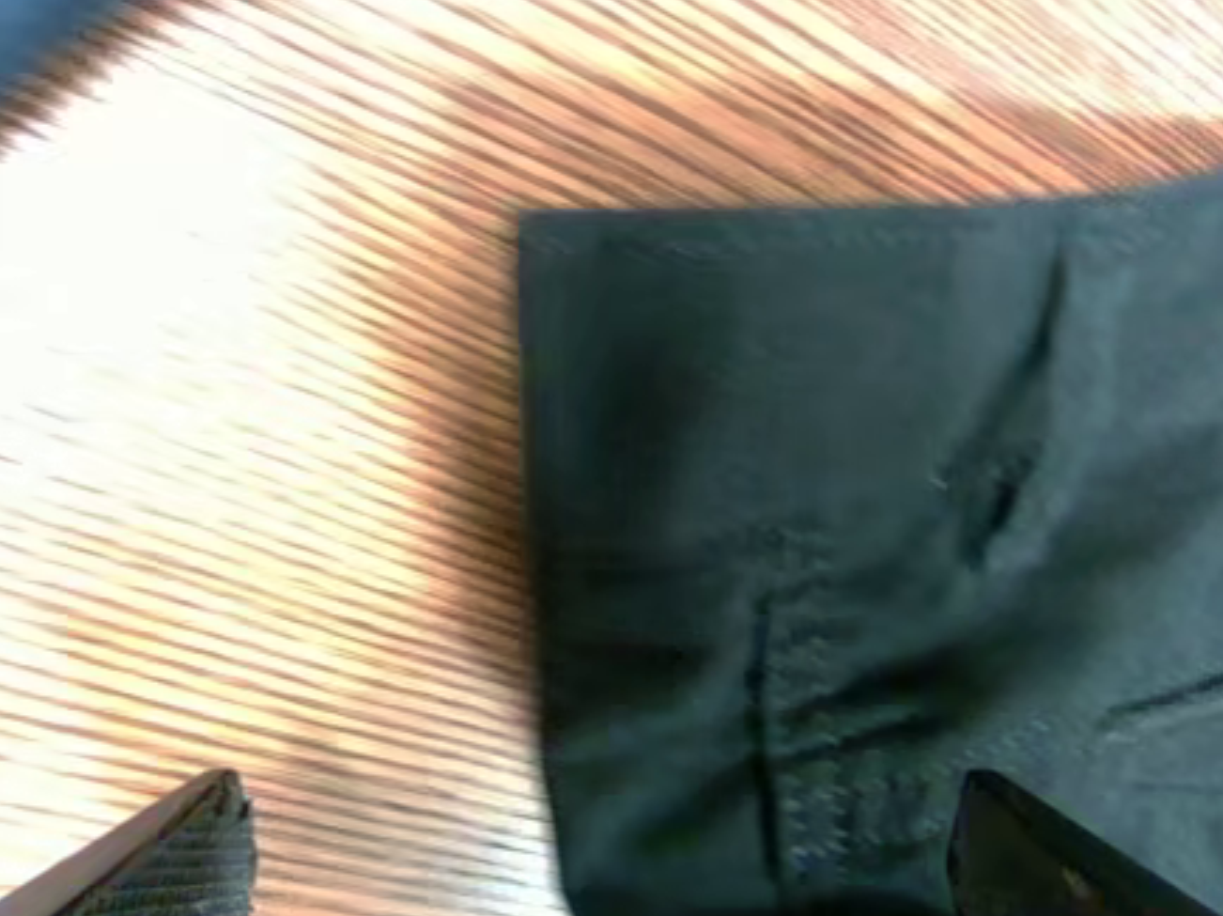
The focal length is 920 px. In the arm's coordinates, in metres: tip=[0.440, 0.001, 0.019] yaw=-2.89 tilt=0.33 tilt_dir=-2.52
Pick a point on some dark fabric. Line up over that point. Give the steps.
Dark fabric: at (1018, 480)
Where the gripper would land: (536, 673)
Offset right in the picture ≈ 0.064 m
Offset up in the picture ≈ 0.025 m
Picture right, in the arm's axes = (cos(yaw), sin(yaw)) = (cos(-2.89), sin(-2.89)) = (-0.969, -0.249)
Picture up, in the arm's axes = (-sin(yaw), cos(yaw)) = (0.249, -0.969)
Move = offset right * picture right + offset up * picture up = 0.064 * (-0.969, -0.249) + 0.025 * (0.249, -0.969) = (-0.056, -0.040) m
Target = tip + move = (0.440, 0.001) + (-0.056, -0.040) = (0.384, -0.039) m
Distance to move = sqrt((-0.056)^2 + (-0.040)^2) = 0.069 m
Lined up already (within 0.02 m)? 0.069 >= 0.02, so no
